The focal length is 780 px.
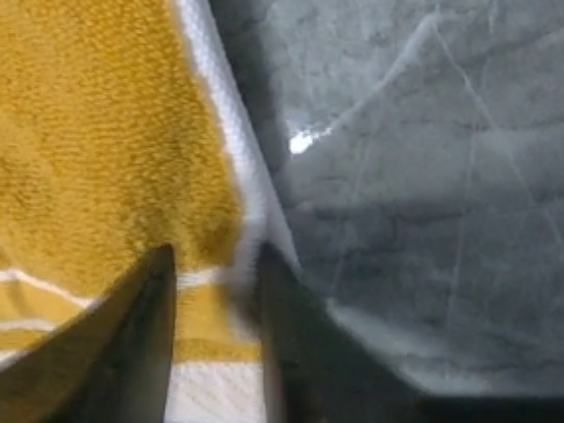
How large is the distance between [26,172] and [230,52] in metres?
0.053

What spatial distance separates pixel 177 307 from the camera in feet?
0.524

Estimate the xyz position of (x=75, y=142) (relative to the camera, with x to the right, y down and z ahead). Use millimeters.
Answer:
(-40, -14, 149)

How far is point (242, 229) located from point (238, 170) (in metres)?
0.012

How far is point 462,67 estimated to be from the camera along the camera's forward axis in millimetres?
118

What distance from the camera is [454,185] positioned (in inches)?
5.03

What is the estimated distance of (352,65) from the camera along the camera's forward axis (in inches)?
5.05

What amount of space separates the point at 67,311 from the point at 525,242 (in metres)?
0.103

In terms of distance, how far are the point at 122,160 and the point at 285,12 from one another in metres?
0.042

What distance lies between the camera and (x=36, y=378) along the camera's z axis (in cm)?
8.4

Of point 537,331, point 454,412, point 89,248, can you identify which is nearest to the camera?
point 454,412

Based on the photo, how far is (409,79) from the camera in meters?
0.124

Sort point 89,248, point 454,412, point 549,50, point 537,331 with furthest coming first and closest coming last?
point 89,248
point 537,331
point 549,50
point 454,412

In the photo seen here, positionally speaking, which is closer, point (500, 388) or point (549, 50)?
point (549, 50)

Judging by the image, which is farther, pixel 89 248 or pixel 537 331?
pixel 89 248

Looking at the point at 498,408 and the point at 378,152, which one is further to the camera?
the point at 378,152

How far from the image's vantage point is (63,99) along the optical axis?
0.147 m

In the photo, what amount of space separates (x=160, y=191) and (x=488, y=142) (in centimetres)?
6.1

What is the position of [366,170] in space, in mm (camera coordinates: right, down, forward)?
(15, -7, 135)

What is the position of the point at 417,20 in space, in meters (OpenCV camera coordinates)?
(0.021, -0.029, 0.119)

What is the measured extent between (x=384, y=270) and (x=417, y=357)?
0.018 meters

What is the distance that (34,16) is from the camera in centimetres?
14.2

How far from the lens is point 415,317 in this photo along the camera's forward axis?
0.470 feet
